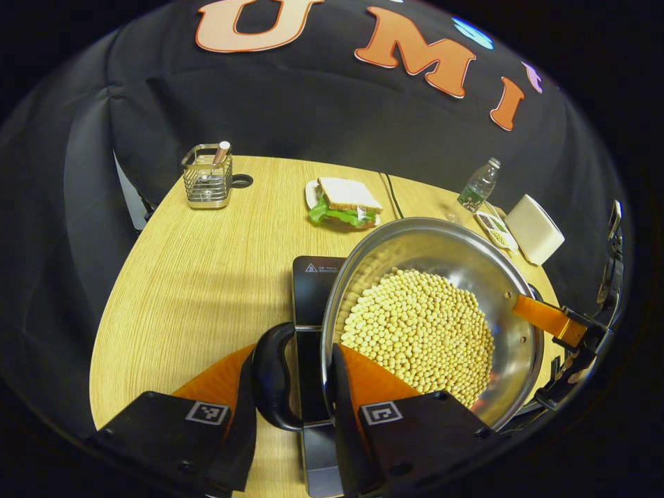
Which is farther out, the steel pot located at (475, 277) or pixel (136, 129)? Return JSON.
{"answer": "pixel (136, 129)"}
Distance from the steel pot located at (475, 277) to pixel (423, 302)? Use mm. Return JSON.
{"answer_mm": 89}
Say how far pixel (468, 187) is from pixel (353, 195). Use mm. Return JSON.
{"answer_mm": 294}
